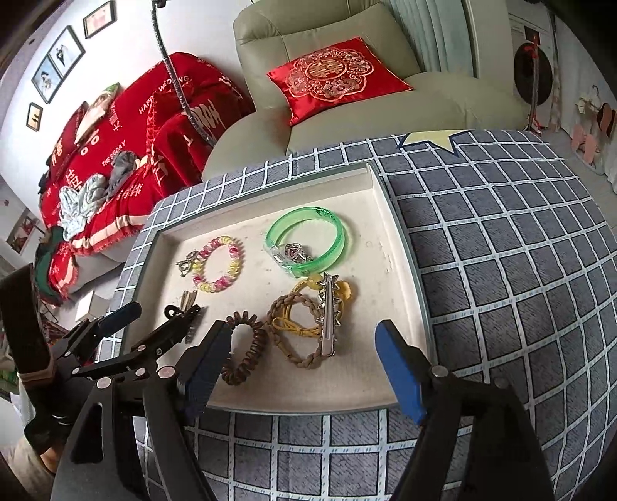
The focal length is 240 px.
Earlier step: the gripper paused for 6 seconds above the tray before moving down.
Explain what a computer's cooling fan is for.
It moves air over hot parts so that the computer doesn't overheat.

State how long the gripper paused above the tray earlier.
6 seconds

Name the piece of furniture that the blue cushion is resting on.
The cushion is red; it's on the armchair.

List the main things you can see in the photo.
A tray of bracelets and hair accessories, a checked tablecloth, an armchair with a cushion, a covered sofa, framed pictures, a washing machine and black gripper parts.

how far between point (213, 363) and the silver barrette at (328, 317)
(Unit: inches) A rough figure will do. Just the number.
4

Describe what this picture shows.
A black gripper reaches over a shallow tray of bracelets and hair accessories on a cloth-covered table in a living room.

